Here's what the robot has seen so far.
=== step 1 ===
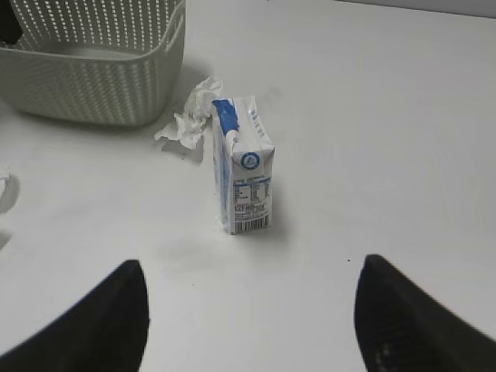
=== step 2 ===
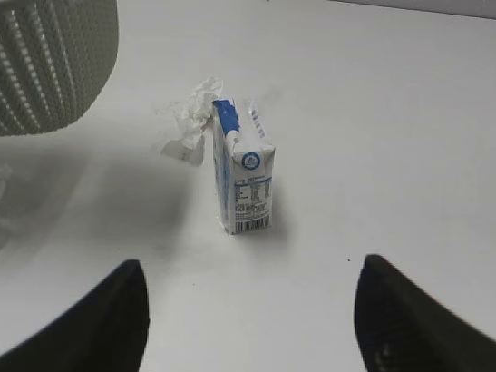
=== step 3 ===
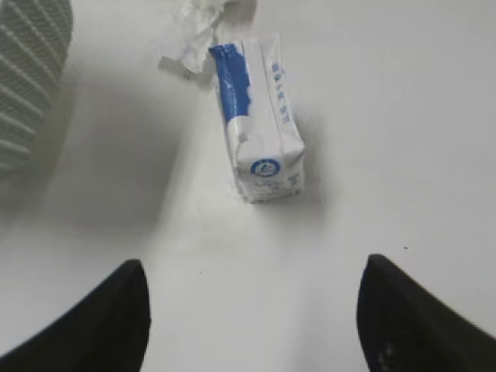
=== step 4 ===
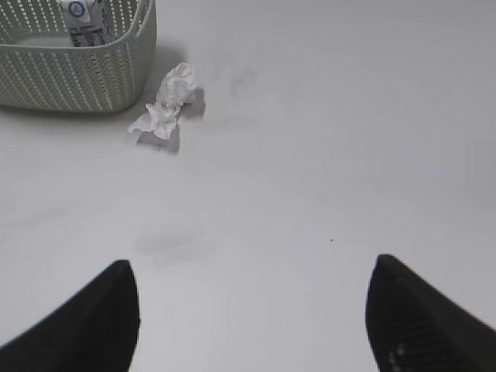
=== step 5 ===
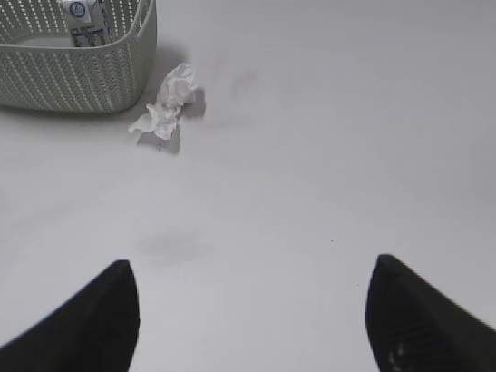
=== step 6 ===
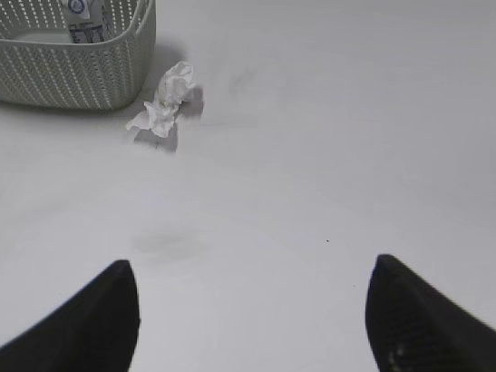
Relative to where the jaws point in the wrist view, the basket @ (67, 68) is 1.5 cm up.
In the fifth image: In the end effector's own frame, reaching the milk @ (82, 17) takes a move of 15.9 cm left, 5.5 cm up and 37.2 cm forward.
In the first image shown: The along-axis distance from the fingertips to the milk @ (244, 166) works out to 20.3 cm.
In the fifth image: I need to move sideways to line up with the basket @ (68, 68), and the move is 16.1 cm left.
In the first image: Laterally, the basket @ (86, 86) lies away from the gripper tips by 15.4 cm left.
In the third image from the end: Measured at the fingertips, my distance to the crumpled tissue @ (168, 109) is 36.4 cm.
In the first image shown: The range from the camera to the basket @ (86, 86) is 42.6 cm.
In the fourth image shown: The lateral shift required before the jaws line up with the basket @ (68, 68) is 16.1 cm left.
